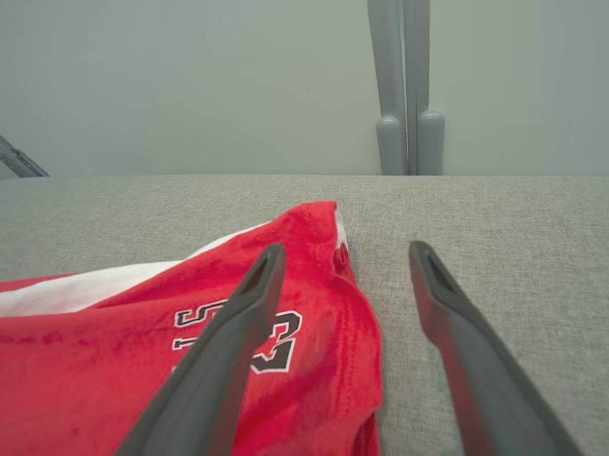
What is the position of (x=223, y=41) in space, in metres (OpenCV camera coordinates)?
(-0.120, -0.279, 0.472)

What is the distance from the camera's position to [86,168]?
84.7 cm

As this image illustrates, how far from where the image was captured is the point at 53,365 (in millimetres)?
171

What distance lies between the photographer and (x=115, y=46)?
53.7 cm

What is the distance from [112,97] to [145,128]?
0.08 meters

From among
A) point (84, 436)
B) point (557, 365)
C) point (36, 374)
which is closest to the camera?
point (557, 365)

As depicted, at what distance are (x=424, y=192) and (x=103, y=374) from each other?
0.21 metres

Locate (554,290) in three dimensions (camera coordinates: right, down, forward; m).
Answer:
(0.123, 0.031, 0.140)

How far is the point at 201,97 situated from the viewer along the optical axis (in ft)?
1.85

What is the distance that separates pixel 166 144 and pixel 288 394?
0.67 meters

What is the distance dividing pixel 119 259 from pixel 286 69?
0.37 meters

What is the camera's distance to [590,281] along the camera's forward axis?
0.453ft

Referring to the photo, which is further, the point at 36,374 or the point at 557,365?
the point at 36,374

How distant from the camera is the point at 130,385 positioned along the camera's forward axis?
15.4 centimetres

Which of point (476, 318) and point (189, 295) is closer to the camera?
point (476, 318)

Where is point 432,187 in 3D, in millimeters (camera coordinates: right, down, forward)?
(92, -29, 215)

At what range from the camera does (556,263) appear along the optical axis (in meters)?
0.15

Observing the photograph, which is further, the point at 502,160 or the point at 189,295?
the point at 502,160

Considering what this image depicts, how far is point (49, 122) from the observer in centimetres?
74.8

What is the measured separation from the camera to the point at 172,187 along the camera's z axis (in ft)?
0.95

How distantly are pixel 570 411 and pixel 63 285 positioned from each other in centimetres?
25.6

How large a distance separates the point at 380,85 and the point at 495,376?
0.46 m

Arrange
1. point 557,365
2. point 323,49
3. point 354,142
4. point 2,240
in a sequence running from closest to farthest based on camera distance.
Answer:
point 557,365
point 2,240
point 323,49
point 354,142
